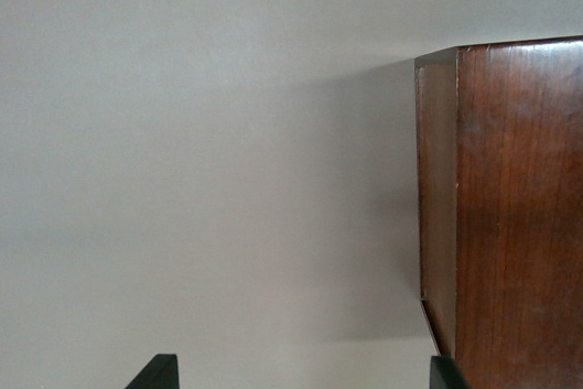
What's the left-right and up-down distance between where the gripper is pointing and the box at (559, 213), in mm? 212 millimeters right / 46 millimeters up
Checking: how far is the box from my camera right now, in mm? approximately 375 millimeters
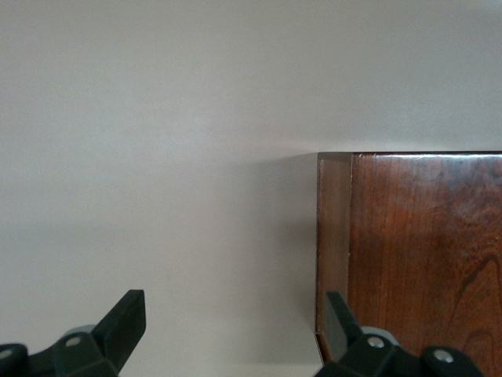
Checking: how far is the box at (423, 251) from my camera right now, in mm? approximately 337 millimeters
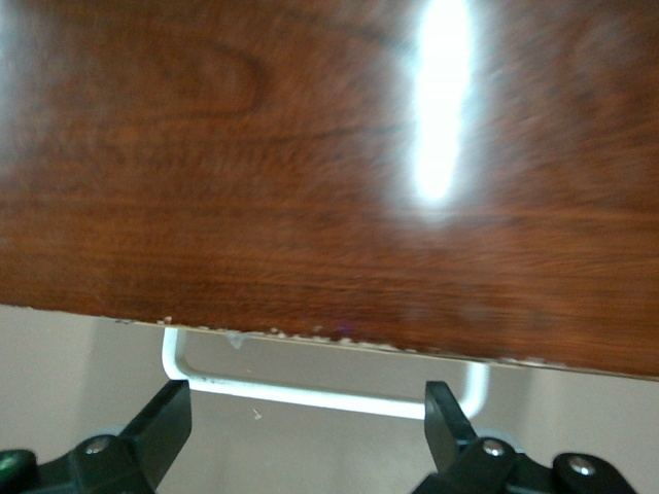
Checking: how far is the white bar at (330, 397) from my camera right now, in mm? approximately 201 millimeters
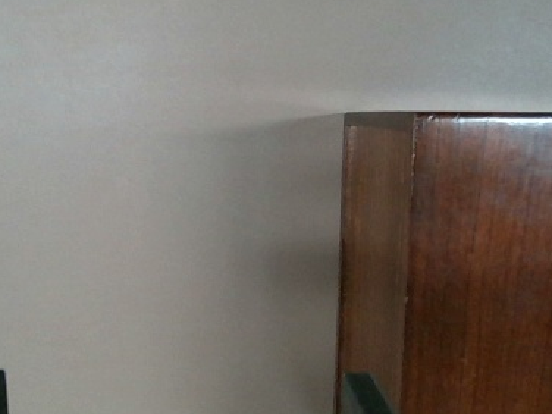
Checking: how far is the box at (513, 298) from my camera right now, in mm? approximately 343 millimeters
